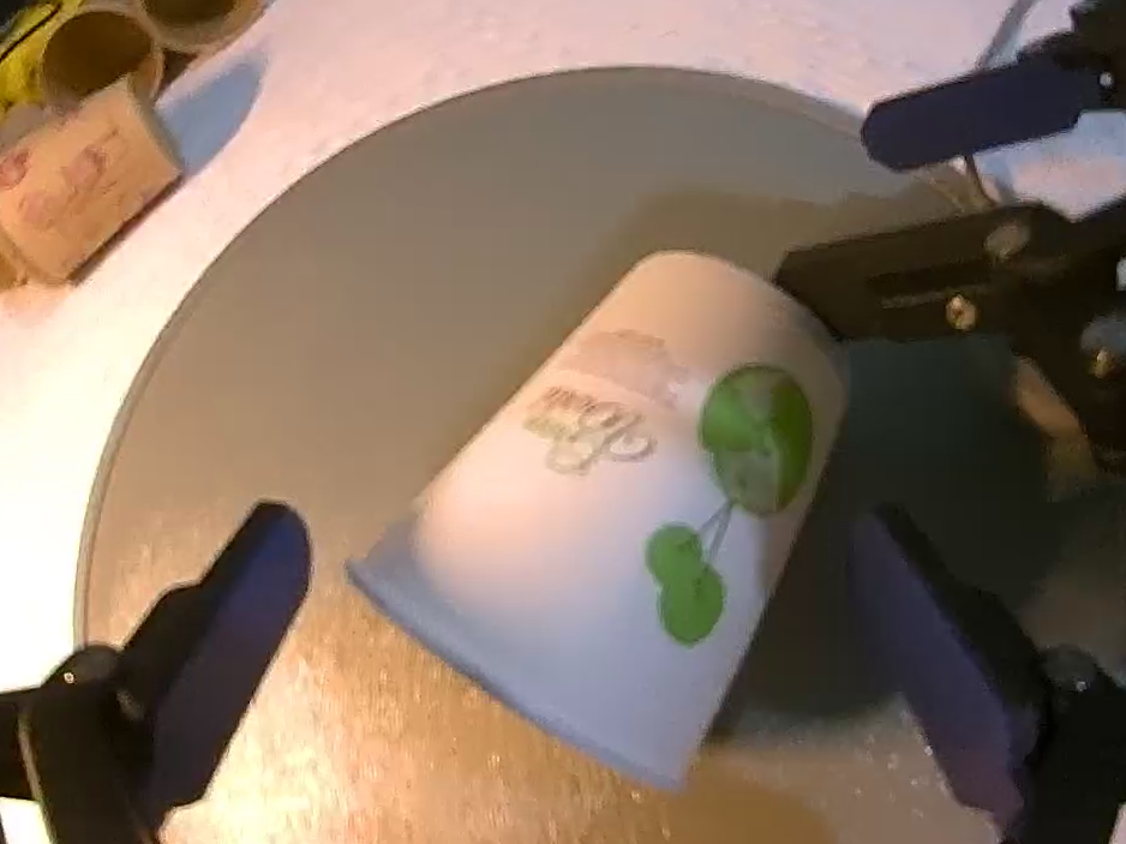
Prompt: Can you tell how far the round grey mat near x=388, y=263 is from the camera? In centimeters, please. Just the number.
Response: 22.6

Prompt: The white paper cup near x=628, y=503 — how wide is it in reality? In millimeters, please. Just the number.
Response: 54

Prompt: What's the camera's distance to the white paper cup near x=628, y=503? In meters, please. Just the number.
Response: 0.103

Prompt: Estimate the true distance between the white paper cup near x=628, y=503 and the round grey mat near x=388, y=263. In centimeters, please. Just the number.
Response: 14.6

